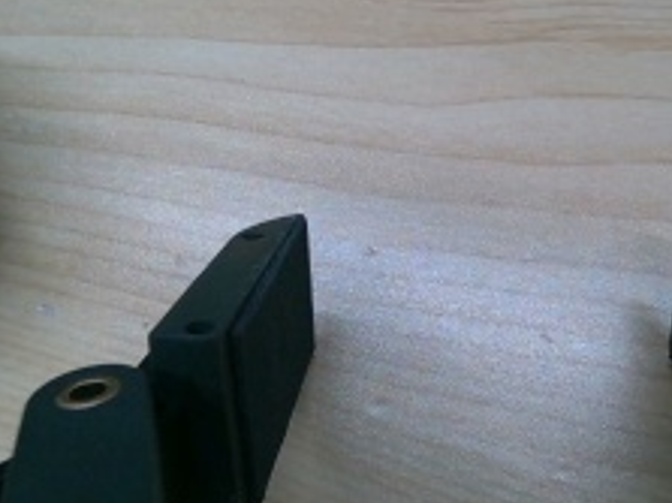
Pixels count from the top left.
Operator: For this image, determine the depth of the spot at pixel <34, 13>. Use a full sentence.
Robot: The spot at pixel <34, 13> lies at roughly 15.6 cm from the camera.
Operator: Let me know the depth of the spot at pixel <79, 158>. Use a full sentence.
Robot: The distance from the camera to the spot at pixel <79, 158> is 13.4 cm.
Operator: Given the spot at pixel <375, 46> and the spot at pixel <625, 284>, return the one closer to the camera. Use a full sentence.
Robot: Of the spot at pixel <375, 46> and the spot at pixel <625, 284>, the one in front from the camera's view is the spot at pixel <625, 284>.
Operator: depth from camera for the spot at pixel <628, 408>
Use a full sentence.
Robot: The distance from the camera to the spot at pixel <628, 408> is 9.7 cm.
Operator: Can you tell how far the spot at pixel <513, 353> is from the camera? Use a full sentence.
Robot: The z-distance from the camera to the spot at pixel <513, 353> is 10.4 cm.
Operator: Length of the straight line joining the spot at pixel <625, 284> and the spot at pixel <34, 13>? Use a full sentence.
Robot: Measured point to point, the spot at pixel <625, 284> and the spot at pixel <34, 13> are 13.8 cm apart.
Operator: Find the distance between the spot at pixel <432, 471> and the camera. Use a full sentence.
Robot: In this image, the depth of the spot at pixel <432, 471> is roughly 9.7 cm.
